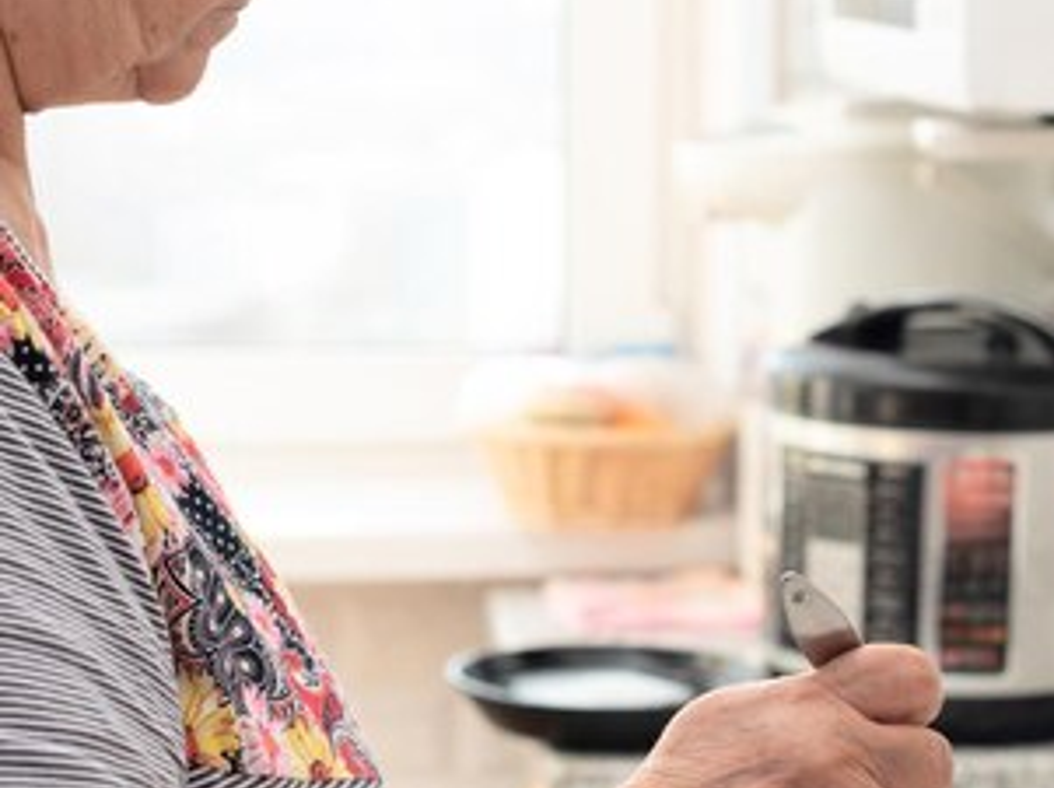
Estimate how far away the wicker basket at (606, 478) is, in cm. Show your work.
Endpoints: (482, 453), (728, 457)
True span ~ 22.9 cm
Span in pixels = sqrt((728 - 482)**2 + (457 - 453)**2) = 246 px
Focal length ~ 3190 px
Depth = focal length * true span / span in pixels = 3190 * 22.9 / 246 = 297.0 cm
